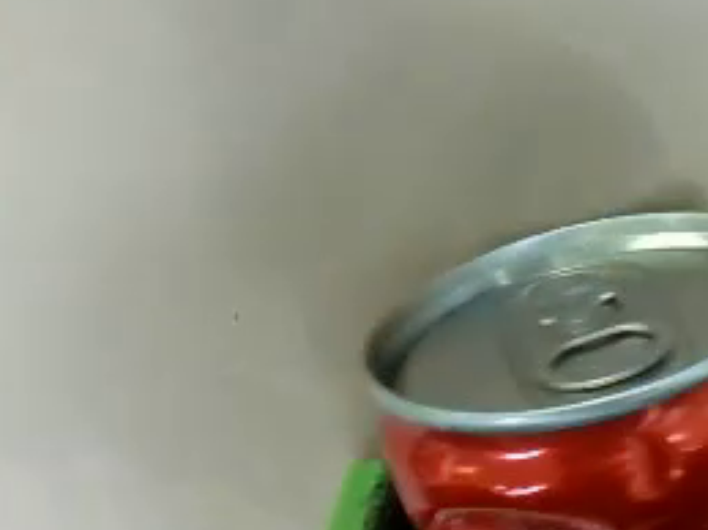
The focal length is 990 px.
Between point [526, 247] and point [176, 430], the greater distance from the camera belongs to point [176, 430].
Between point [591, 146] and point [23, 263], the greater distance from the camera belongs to point [23, 263].
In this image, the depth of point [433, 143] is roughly 13.5 centimetres.
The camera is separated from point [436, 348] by 12.9 centimetres.
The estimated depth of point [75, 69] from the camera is 14.2 centimetres.
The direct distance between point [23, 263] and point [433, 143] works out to 7.0 centimetres.
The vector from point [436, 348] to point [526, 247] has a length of 1.9 centimetres.
